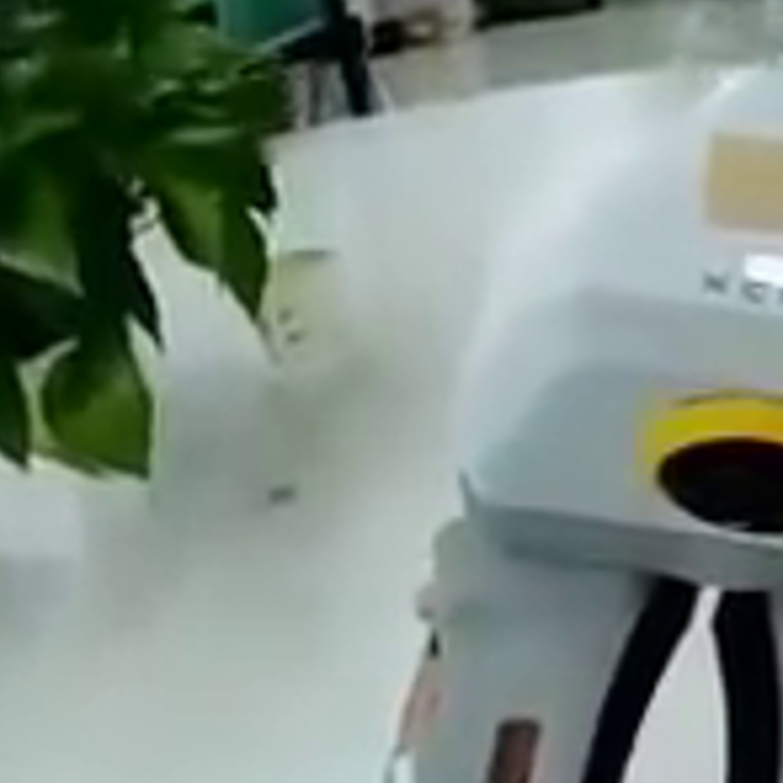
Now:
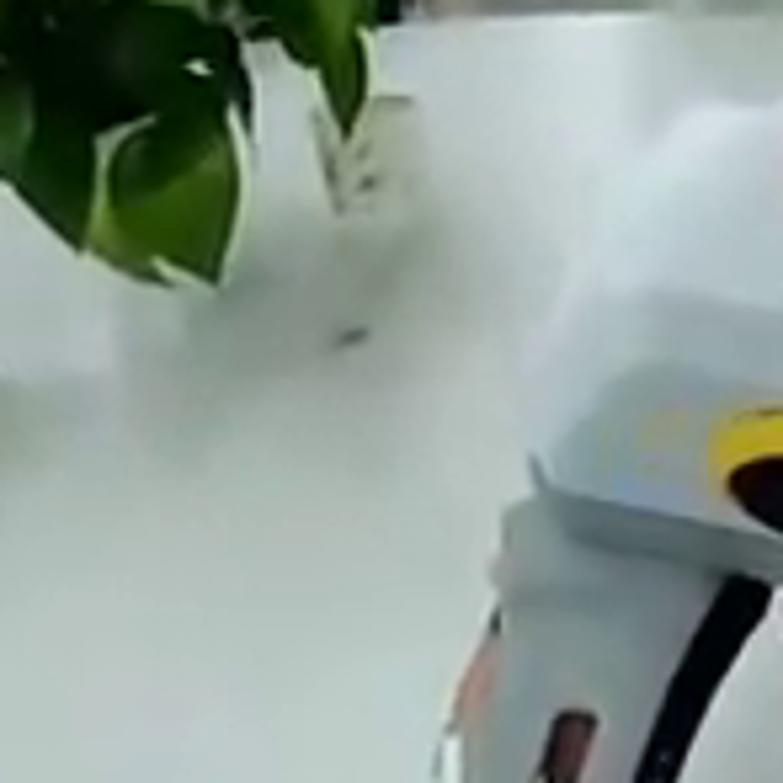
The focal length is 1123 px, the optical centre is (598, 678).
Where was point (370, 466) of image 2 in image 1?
[283, 628]
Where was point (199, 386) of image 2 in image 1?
[159, 549]
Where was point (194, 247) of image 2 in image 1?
[123, 450]
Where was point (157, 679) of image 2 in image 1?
out of view
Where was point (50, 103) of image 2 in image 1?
out of view
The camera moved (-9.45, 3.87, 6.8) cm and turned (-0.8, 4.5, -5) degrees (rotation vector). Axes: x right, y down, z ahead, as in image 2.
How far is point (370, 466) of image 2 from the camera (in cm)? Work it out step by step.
In image 1: (283, 628)
Lens distortion: too large to triangulate
Depth ≈ 43.2 cm
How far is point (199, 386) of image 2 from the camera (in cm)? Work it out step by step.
In image 1: (159, 549)
Lens distortion: too large to triangulate
Depth ≈ 49.8 cm
